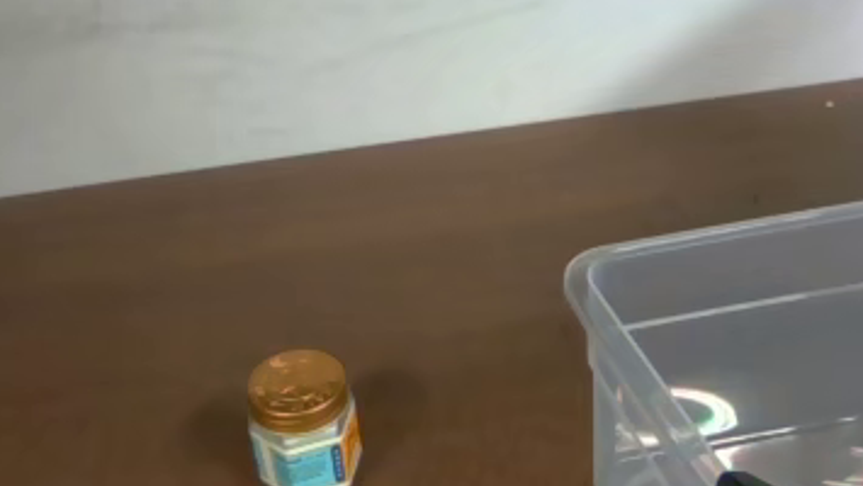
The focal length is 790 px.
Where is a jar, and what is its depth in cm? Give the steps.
Location: (307, 445)
Edge pixels: (250, 433), (355, 416)
Apparent size = sqrt((355 - 250)^2 + (433 - 416)^2) = 106 px
Actual size: about 4.3 cm
Distance from the camera = focal length * actual size / apparent size = 790 * 4.3 / 106 = 32.0 cm
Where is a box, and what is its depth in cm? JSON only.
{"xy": [847, 348], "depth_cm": 29.5}
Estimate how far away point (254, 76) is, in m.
0.61
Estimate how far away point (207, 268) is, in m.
0.50
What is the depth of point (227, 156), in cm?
64.4
